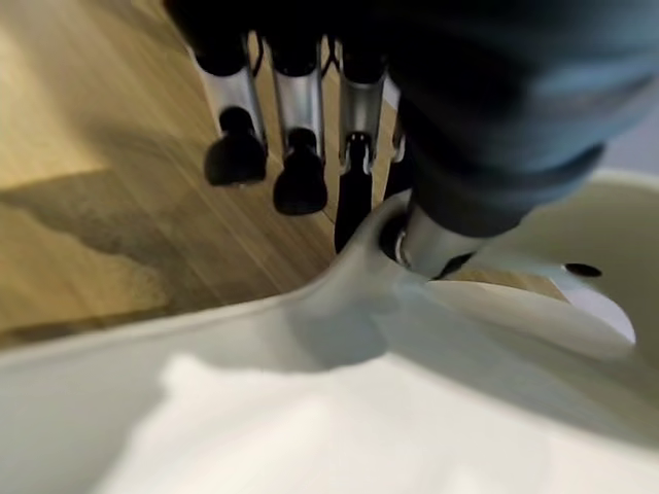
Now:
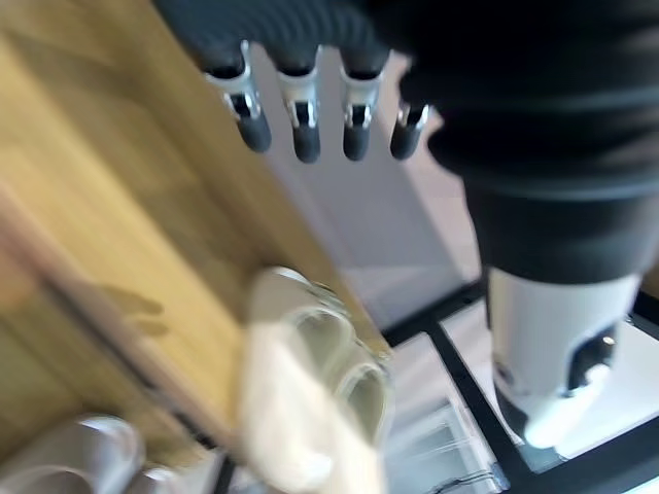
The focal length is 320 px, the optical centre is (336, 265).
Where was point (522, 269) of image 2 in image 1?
on the gripper
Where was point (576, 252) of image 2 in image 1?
on the gripper
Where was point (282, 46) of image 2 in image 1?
on the gripper
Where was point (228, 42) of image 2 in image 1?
on the gripper
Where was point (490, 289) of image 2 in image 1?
on the gripper
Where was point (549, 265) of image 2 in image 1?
on the gripper
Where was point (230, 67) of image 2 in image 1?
on the gripper
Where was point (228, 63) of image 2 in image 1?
on the gripper
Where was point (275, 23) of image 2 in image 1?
on the gripper
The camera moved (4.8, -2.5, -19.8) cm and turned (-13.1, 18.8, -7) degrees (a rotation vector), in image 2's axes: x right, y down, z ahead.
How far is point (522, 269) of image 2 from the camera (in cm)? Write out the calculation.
In image 1: it moves with the camera, so can't triangulate
Depth by eye ≈ 9.0 cm
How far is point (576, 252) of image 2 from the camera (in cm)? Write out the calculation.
In image 1: it moves with the camera, so can't triangulate
Depth by eye ≈ 7.8 cm
